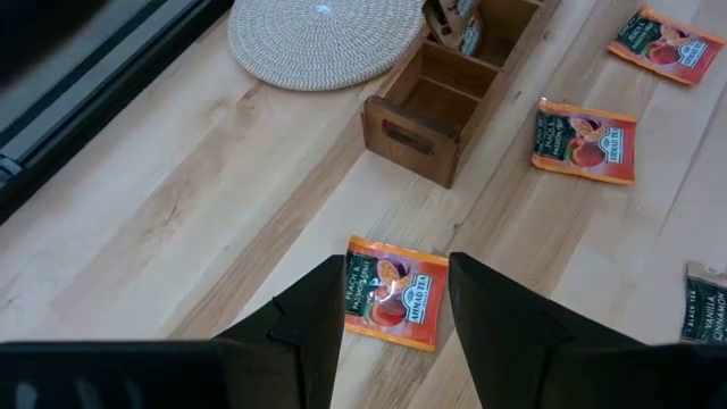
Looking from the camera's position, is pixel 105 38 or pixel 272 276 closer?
pixel 272 276

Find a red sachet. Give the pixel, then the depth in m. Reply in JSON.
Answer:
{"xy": [394, 292], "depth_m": 0.254}

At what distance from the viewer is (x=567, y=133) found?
29.1cm

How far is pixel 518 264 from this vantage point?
0.260 m

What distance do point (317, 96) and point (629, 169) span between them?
26.0cm

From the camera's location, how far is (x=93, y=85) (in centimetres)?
33.9

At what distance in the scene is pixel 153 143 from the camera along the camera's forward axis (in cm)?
32.7

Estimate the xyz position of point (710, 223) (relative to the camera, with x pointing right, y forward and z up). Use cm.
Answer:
(24.5, 25.9, -1.1)

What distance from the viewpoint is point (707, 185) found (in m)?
0.269

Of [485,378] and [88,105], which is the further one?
[88,105]

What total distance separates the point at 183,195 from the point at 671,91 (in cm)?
41.5

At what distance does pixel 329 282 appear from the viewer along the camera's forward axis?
85 mm

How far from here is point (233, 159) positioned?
1.030ft

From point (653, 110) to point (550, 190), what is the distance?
0.117m

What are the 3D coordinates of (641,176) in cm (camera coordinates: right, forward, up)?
(20.9, 27.6, 2.4)

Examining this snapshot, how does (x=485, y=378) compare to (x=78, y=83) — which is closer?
(x=485, y=378)

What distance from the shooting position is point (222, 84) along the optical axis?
1.138ft

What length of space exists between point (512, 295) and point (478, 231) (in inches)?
7.97
